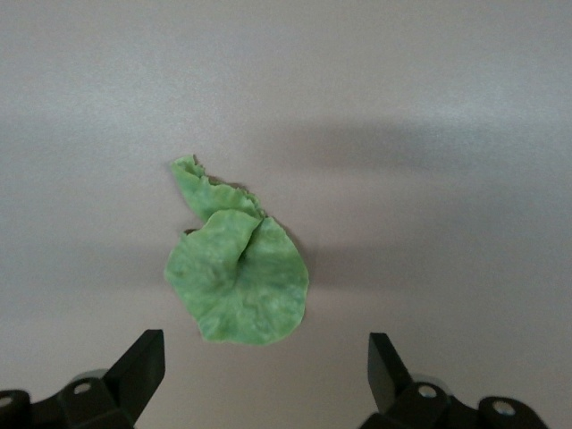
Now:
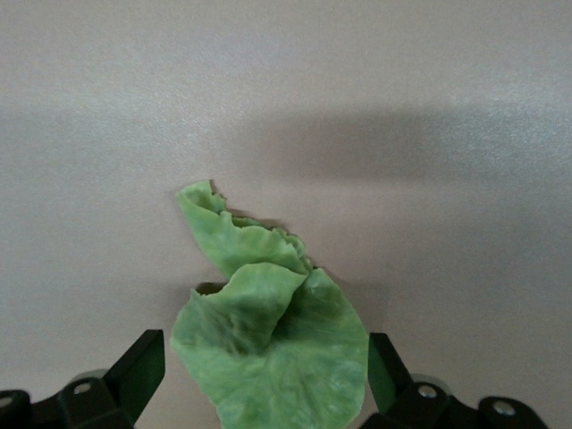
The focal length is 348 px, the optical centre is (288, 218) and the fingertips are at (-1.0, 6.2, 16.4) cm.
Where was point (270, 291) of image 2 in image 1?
[236, 229]
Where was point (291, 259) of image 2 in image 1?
[250, 210]
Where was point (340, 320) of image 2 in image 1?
[284, 253]
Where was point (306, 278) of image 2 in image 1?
[260, 222]
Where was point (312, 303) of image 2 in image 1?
[265, 241]
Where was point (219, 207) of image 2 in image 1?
[200, 174]
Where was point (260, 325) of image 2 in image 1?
[229, 255]
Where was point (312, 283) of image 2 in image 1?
[265, 227]
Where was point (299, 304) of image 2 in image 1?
[256, 242]
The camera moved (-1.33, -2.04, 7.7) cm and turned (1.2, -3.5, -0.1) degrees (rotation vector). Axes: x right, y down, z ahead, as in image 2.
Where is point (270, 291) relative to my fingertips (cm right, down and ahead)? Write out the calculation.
In image 1: (236, 229)
Lens distortion: small
Corrected for the turn = (236, 229) rotated by (-1.2, 3.5, 0.1) degrees = (258, 236)
Shift in y = 236 - 291 = -55 px
Pixels from centre = 236 - 218 = 18 px
Depth = (focal length * move down - pixels from centre * move ahead) / shift = (348 * (-2.04) - 18 * 7.7) / (-55) = (-709.92 - 138.6) / (-55) = -848.52 / (-55) = 15.4 cm
Right of the camera = (x - centre x) * depth / focal length = (270 - 288) * 15.4 / 348 = -0.8 cm
Down from the camera = (y - centre y) * depth / focal length = (291 - 218) * 15.4 / 348 = 3.2 cm
Offset = (right, down, depth) - fingertips = (-0.8, 3.2, 15.4) - (-1.0, 6.2, 16.4) = (0.2, -3.0, -1.0) cm
Would the fingertips close on that exact spot? no
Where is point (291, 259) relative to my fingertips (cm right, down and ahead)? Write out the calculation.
In image 1: (250, 210)
Lens distortion: small
Corrected for the turn = (250, 210) rotated by (-1.2, 3.5, 0.1) degrees = (271, 217)
Shift in y = 217 - 259 = -42 px
Pixels from centre = 217 - 218 = -1 px
Depth = (focal length * move down - pixels from centre * move ahead) / shift = (348 * (-2.04) - (-1) * 7.7) / (-42) = (-709.92 - (-7.7)) / (-42) = -702.22 / (-42) = 16.7 cm
Right of the camera = (x - centre x) * depth / focal length = (291 - 288) * 16.7 / 348 = 0.1 cm
Down from the camera = (y - centre y) * depth / focal length = (259 - 218) * 16.7 / 348 = 2.0 cm
Offset = (right, down, depth) - fingertips = (0.1, 2.0, 16.7) - (-1.0, 6.2, 16.4) = (1.1, -4.2, 0.3) cm
Would the fingertips close on that exact spot? no
